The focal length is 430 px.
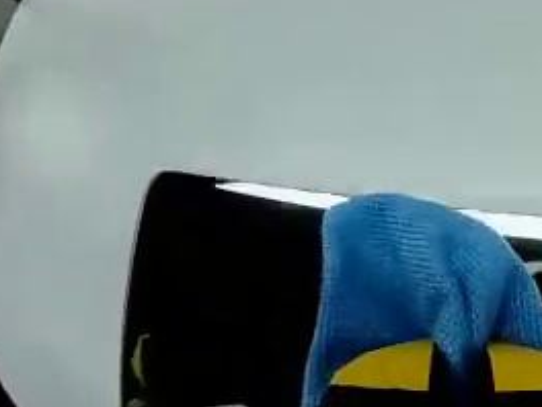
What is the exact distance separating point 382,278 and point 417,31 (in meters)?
0.104

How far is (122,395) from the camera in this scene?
206 mm

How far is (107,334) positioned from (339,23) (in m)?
0.199

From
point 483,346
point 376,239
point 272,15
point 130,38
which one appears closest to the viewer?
point 483,346

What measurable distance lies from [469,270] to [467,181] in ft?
0.151

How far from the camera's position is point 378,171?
15.3cm

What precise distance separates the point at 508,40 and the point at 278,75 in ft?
0.331

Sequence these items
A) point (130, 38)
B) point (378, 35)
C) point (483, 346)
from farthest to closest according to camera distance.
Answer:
point (130, 38) → point (378, 35) → point (483, 346)

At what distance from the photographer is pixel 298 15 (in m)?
0.193

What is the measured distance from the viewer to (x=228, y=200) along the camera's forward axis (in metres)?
0.186

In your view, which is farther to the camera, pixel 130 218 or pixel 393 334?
pixel 130 218

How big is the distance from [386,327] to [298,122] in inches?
3.78

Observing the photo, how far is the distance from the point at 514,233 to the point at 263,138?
10.9 cm

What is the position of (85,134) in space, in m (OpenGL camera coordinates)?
(-0.129, 0.040, -0.272)

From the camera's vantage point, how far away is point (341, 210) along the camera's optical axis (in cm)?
12.5

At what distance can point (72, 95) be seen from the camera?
0.976 ft

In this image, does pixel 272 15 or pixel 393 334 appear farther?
pixel 272 15

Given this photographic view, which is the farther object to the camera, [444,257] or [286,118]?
[286,118]

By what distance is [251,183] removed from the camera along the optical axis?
18.2 cm

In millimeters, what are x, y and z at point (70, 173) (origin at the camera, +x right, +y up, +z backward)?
(-139, 15, -272)

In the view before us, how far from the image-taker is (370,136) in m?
0.158

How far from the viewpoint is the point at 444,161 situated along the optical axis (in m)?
0.140

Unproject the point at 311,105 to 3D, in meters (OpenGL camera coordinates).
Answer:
(0.016, 0.040, -0.176)
